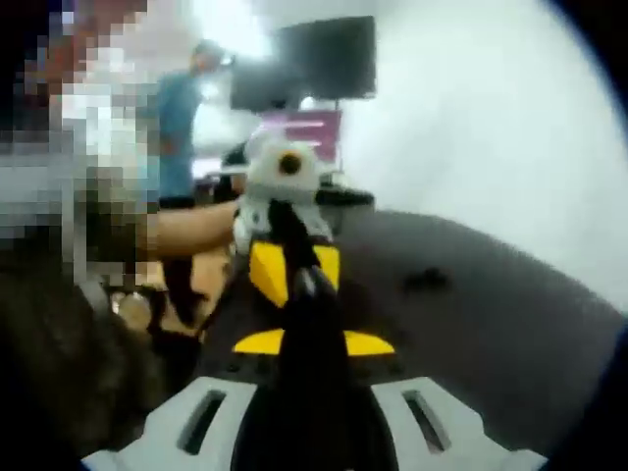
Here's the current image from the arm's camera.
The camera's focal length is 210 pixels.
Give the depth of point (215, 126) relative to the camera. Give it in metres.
1.993
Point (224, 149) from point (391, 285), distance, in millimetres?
2397
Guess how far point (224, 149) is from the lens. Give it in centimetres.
206.0
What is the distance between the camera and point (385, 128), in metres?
1.114
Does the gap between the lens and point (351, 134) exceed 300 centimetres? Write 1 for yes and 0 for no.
0
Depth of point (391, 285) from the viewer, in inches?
8.1
